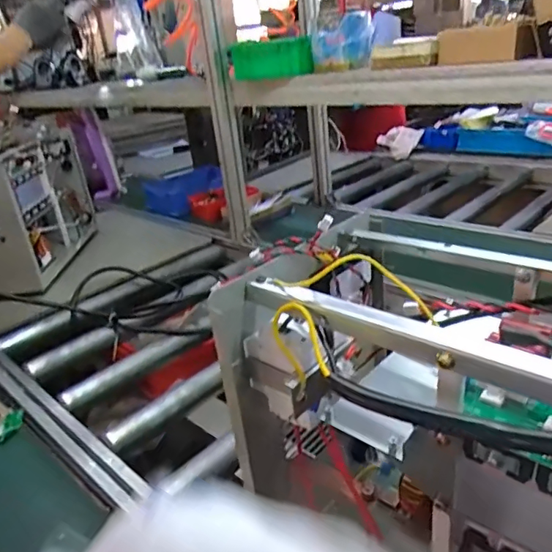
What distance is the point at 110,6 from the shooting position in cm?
221.5

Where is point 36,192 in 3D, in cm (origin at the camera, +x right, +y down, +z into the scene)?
(-62.0, -21.5, 130.6)

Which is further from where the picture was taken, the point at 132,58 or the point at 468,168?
the point at 132,58

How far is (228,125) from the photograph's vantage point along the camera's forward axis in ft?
4.17

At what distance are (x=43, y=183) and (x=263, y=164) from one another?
1136 millimetres

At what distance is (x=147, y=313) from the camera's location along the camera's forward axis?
1.06 m

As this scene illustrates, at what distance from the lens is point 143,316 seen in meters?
1.05

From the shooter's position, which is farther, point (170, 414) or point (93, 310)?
point (93, 310)

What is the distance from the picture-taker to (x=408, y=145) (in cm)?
210.8

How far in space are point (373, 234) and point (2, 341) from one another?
0.92 m

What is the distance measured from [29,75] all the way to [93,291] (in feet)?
5.40

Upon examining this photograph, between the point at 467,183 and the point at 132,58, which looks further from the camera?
the point at 132,58

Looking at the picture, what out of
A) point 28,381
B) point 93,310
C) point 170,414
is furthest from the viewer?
point 93,310

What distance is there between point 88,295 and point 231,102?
584 millimetres

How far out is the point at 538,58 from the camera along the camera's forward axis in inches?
29.14

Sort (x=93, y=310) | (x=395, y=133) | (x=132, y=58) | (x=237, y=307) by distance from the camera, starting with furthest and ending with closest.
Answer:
(x=132, y=58)
(x=395, y=133)
(x=93, y=310)
(x=237, y=307)

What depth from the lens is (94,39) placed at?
7.301 feet

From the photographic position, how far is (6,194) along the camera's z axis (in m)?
1.11

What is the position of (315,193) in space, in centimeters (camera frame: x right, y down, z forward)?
(12.7, -26.1, 159.6)

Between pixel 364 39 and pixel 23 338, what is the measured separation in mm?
959

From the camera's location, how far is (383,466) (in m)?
0.40

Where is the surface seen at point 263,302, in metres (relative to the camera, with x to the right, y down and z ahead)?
(-0.010, 0.020, 0.381)

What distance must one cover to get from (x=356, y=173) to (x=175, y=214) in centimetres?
80.0
